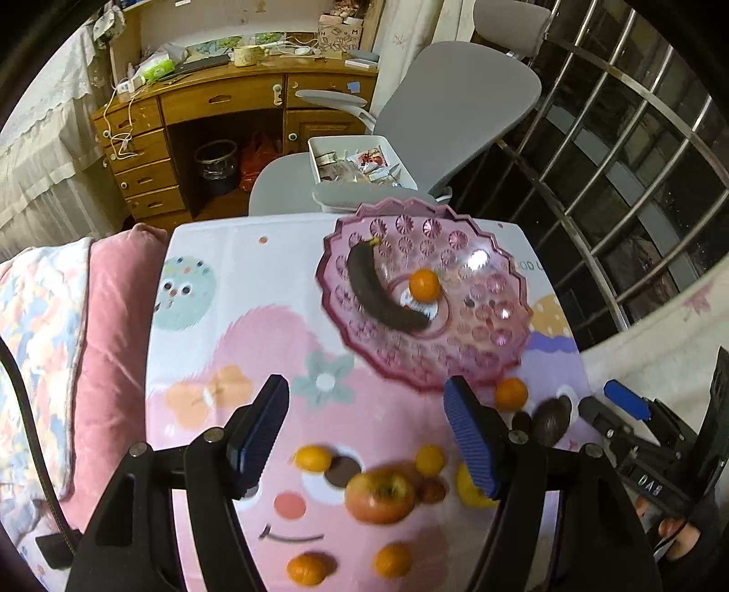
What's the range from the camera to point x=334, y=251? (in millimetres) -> Its depth is about 317 millimetres.
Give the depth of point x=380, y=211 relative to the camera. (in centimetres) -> Maybe 35.9 centimetres.
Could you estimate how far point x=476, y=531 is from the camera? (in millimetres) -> It's about 238 millimetres away.
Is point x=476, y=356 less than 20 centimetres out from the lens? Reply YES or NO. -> NO
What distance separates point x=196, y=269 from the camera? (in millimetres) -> I'd say 339 millimetres.
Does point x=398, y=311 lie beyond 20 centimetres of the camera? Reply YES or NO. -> YES
